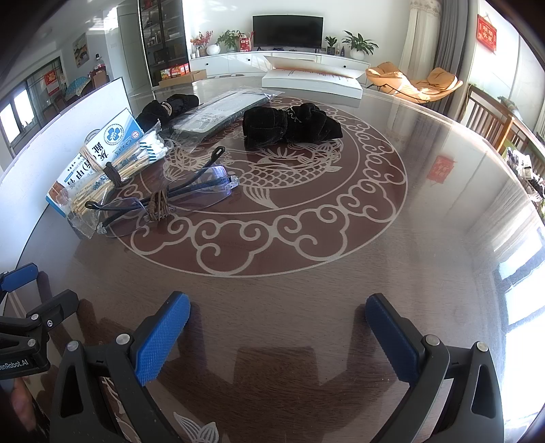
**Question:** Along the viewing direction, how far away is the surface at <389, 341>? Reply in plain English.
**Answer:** Depth: 7.6 centimeters.

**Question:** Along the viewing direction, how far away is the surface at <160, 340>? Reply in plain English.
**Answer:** Depth: 7.3 centimeters.

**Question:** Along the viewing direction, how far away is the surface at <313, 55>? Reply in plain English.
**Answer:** Depth: 186.0 centimeters.

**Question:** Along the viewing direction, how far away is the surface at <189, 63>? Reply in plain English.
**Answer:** Depth: 208.4 centimeters.

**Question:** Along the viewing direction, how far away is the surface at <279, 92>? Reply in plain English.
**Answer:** Depth: 30.1 centimeters.

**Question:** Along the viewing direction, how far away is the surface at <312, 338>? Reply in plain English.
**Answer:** Depth: 10.3 centimeters.

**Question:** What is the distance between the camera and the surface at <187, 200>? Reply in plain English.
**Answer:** 16.3 centimeters from the camera.

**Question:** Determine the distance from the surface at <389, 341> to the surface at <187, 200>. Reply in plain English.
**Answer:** I'd say 17.1 centimeters.

